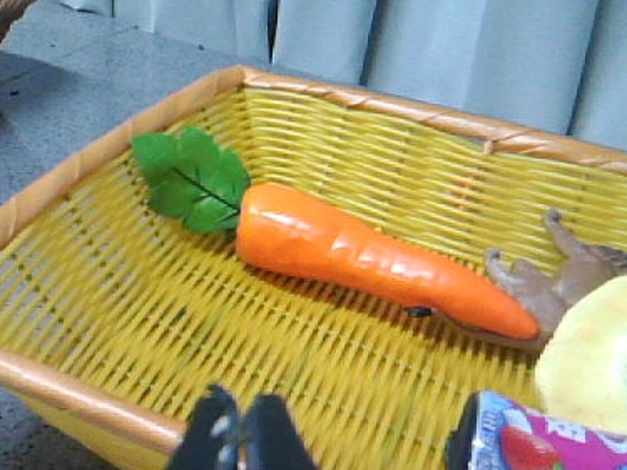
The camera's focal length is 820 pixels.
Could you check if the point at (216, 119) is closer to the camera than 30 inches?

yes

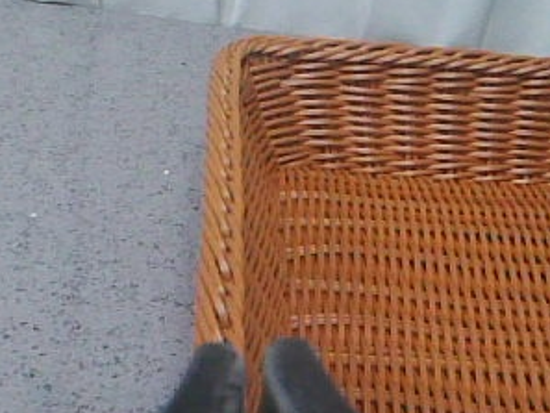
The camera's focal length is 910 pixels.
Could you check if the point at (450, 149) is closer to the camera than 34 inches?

yes

